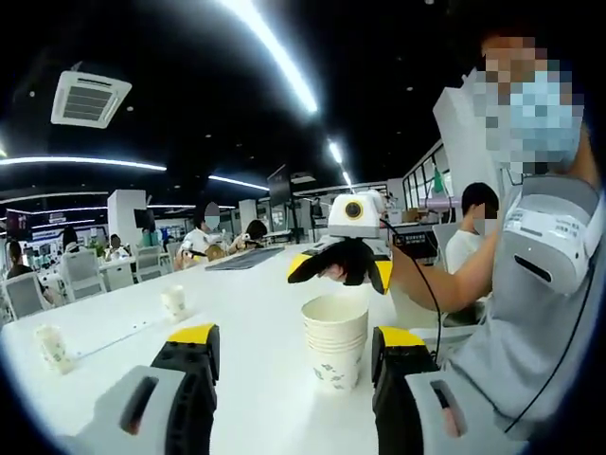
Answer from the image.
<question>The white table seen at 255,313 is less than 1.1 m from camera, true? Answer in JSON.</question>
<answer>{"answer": true}</answer>
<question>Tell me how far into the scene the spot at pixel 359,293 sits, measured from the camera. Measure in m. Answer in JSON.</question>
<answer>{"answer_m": 0.5}</answer>
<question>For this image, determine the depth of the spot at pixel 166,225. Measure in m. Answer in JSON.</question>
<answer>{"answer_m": 5.4}</answer>
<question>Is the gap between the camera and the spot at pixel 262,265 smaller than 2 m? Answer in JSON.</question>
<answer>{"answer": true}</answer>
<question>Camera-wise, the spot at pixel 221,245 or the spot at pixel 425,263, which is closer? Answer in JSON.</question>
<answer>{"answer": "spot at pixel 221,245"}</answer>
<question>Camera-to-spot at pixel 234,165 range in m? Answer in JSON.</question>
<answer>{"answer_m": 4.7}</answer>
